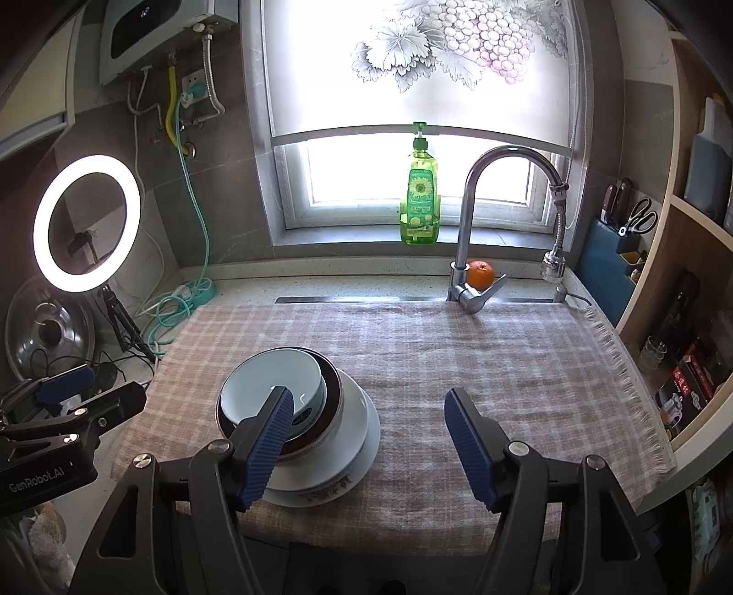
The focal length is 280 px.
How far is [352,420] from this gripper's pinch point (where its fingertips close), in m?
0.191

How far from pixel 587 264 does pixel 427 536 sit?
72.5 cm

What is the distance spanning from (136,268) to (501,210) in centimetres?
103.4

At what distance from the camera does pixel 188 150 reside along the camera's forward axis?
19.89 inches

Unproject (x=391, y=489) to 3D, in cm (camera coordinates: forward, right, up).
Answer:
(28.7, 2.7, -20.2)

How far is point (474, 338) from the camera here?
468mm

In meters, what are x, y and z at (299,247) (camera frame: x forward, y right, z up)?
(0.689, -0.174, 0.176)

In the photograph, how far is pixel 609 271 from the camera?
478 mm

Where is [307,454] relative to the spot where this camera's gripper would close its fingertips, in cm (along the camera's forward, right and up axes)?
(13.6, -6.5, -10.7)

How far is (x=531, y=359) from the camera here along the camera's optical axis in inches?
16.50

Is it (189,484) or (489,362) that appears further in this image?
(489,362)

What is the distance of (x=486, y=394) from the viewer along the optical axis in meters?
0.381

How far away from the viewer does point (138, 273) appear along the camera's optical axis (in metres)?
0.571

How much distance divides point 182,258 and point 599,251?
46.19 inches

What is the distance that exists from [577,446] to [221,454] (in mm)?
429

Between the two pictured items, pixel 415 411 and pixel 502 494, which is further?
pixel 415 411

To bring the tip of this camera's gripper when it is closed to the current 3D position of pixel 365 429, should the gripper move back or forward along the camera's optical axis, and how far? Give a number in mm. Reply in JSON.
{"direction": "forward", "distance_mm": 164}

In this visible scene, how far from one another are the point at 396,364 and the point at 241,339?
0.292 m

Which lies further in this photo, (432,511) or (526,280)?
(526,280)

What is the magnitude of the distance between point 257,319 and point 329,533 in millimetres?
420

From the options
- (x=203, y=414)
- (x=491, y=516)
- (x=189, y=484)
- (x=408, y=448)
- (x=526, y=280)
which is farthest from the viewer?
(x=526, y=280)

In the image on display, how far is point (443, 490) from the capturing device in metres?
0.279

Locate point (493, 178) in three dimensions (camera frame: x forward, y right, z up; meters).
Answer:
(0.691, 0.363, 0.402)

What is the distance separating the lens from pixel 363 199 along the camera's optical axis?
28.75 inches

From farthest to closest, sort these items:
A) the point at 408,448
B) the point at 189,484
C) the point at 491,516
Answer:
1. the point at 408,448
2. the point at 491,516
3. the point at 189,484

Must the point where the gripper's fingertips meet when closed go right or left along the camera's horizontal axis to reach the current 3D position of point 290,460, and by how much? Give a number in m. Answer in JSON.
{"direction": "left", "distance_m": 0.079}

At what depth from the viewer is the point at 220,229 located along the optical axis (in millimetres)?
659
